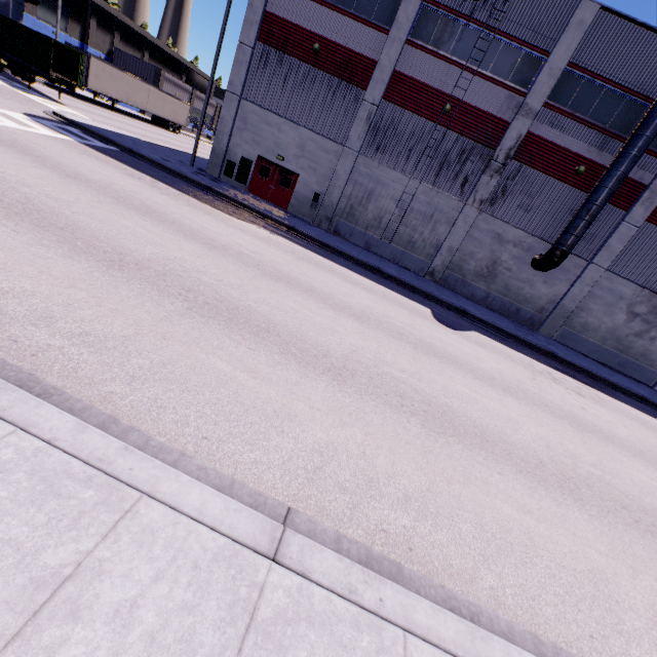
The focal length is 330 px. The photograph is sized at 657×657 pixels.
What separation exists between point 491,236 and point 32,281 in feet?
69.8

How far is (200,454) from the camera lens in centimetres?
373

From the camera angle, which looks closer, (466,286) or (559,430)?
(559,430)

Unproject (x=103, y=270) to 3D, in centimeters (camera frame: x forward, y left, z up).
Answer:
(629, 431, 111)

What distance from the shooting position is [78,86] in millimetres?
23609

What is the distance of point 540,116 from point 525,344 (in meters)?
12.2

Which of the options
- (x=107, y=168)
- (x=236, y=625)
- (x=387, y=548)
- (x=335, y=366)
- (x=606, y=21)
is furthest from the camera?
(x=606, y=21)

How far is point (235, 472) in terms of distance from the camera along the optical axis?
12.2 feet

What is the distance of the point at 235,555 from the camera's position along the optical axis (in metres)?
2.73

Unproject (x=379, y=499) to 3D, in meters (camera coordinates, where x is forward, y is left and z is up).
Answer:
(4.23, -0.65, -2.20)

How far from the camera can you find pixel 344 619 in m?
2.65

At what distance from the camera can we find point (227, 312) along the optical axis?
6875 millimetres

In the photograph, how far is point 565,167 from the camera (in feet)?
59.4

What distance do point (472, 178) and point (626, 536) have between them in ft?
60.6

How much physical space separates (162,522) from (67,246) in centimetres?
625

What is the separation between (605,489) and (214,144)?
24.7m

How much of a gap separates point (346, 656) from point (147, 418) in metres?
3.00

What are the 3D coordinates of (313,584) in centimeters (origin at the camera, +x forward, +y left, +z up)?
(278, 13, -217)

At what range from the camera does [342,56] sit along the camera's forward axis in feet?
60.5

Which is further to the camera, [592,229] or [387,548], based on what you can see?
[592,229]

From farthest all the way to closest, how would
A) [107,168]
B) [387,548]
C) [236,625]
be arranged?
[107,168] > [387,548] > [236,625]

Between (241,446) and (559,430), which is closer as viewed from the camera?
(241,446)

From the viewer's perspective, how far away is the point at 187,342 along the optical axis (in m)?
5.43
